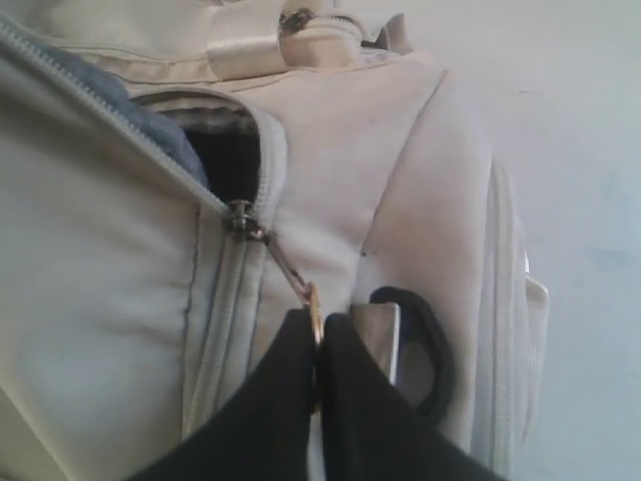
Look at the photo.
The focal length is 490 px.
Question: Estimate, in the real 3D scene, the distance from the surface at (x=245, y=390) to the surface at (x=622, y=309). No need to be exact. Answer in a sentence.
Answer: Taking depth into account, the surface at (x=245, y=390) and the surface at (x=622, y=309) are 316 millimeters apart.

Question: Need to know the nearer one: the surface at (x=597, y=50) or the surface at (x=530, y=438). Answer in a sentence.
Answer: Between the surface at (x=530, y=438) and the surface at (x=597, y=50), the nearer to the camera turns out to be the surface at (x=530, y=438).

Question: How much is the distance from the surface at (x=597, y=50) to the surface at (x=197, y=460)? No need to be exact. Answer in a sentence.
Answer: The estimated distance from the surface at (x=197, y=460) to the surface at (x=597, y=50) is 413 millimeters.

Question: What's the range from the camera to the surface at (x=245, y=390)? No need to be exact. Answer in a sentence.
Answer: From the lens, the surface at (x=245, y=390) is about 82 millimeters away.

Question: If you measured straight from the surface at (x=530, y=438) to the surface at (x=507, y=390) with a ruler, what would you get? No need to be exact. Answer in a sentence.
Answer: From the surface at (x=530, y=438) to the surface at (x=507, y=390) it is 179 millimeters.

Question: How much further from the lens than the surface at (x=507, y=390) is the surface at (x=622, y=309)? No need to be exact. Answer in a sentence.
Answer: The offset in depth of the surface at (x=622, y=309) relative to the surface at (x=507, y=390) is 164 millimeters.

